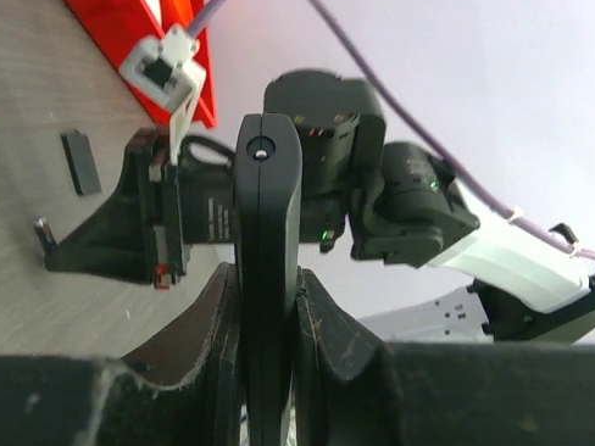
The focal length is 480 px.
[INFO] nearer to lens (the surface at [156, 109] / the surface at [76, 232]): The surface at [76, 232].
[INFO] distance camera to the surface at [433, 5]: 29.8 inches.
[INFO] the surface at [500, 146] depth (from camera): 31.5 inches.
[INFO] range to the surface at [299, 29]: 30.4 inches.
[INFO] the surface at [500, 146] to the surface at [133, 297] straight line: 24.9 inches.
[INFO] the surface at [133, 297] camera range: 18.4 inches.
